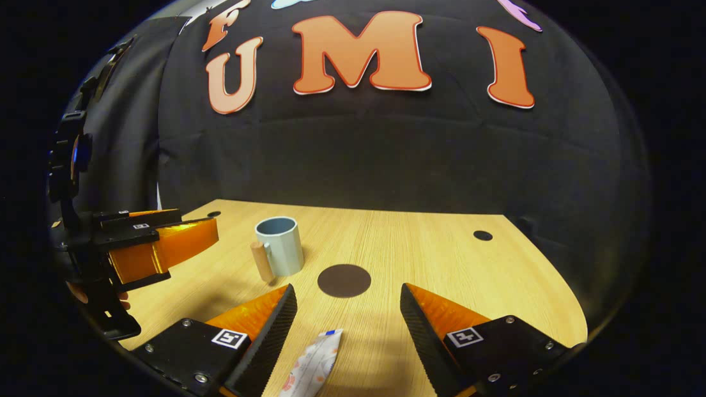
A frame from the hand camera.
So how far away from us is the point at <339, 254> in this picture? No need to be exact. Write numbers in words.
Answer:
fifteen inches
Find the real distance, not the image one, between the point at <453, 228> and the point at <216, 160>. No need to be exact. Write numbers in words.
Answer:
thirty-four inches
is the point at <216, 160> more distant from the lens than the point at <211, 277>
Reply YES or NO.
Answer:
YES
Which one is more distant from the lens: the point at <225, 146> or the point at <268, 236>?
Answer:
the point at <225, 146>
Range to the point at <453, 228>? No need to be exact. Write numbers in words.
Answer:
eighteen inches
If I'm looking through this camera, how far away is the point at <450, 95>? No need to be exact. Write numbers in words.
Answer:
sixteen inches
